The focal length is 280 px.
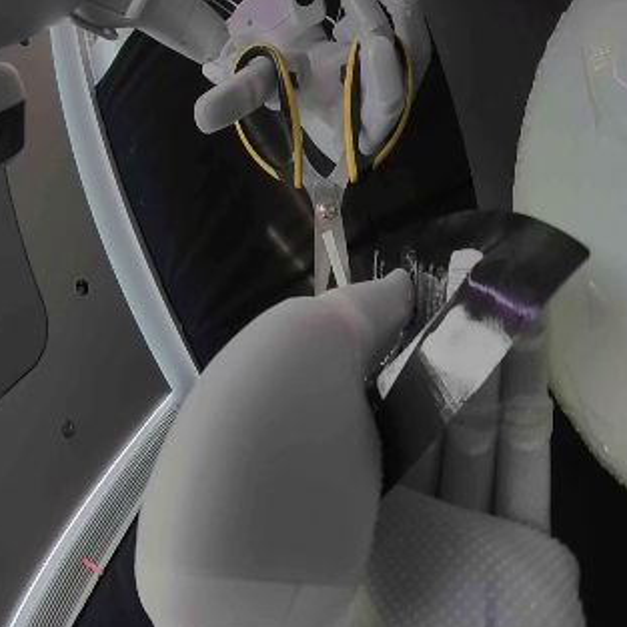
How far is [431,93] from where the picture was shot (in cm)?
88.2

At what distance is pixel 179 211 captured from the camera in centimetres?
144.1

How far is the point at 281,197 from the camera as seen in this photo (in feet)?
4.216

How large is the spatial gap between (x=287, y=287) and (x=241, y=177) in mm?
513

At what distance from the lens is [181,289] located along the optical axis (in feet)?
5.415

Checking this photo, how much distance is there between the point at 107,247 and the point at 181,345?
0.694 m

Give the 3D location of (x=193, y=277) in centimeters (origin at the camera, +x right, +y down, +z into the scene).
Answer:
(-73.1, -18.5, 158.6)

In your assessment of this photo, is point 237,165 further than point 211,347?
No

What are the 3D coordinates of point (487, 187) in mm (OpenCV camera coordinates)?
(352, -220, 473)

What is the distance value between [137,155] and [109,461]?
142.5 cm

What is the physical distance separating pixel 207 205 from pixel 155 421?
3.509 ft

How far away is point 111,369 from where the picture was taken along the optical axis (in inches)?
52.46

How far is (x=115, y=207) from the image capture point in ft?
4.612

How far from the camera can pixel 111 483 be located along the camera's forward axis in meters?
1.195

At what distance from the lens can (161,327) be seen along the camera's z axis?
162.2 cm

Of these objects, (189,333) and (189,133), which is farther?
(189,333)

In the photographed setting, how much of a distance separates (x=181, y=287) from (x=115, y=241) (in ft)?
1.569

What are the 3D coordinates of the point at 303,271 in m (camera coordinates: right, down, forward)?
(-0.052, -0.173, 1.389)

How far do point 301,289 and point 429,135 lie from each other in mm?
845

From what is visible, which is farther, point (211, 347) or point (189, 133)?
point (211, 347)

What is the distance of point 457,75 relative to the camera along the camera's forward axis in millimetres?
415
